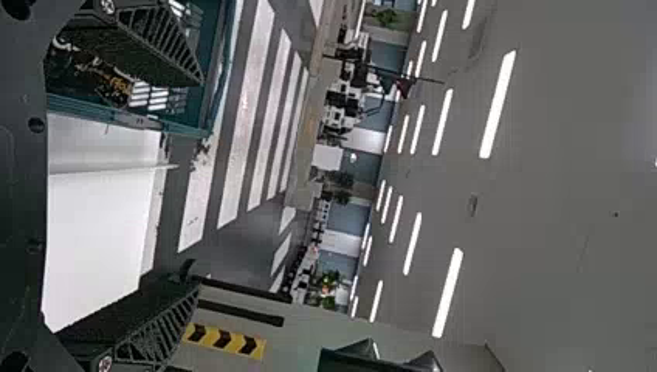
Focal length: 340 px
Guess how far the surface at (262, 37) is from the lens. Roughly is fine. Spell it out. Three hundred thirty-two centimetres
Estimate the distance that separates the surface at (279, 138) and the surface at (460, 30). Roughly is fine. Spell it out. Four hundred thirty-four centimetres
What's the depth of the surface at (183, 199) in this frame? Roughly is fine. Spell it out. Two hundred forty-one centimetres
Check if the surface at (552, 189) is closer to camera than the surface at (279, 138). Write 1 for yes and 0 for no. 1
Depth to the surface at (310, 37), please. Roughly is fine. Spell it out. Five hundred seventy-two centimetres
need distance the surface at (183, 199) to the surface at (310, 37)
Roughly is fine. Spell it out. Four hundred twenty-seven centimetres
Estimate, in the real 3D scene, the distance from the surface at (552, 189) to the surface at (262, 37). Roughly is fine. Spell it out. Two hundred ninety-two centimetres
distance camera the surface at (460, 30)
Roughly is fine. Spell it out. Six hundred fifty-six centimetres
